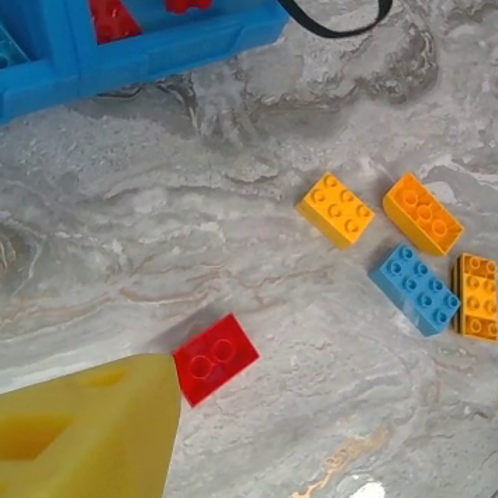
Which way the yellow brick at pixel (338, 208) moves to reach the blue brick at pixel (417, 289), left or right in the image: right.
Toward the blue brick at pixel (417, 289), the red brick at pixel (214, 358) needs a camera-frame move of 12.8 cm right, 2.4 cm up and 7.9 cm forward.
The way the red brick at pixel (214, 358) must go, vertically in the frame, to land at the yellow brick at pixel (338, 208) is up.
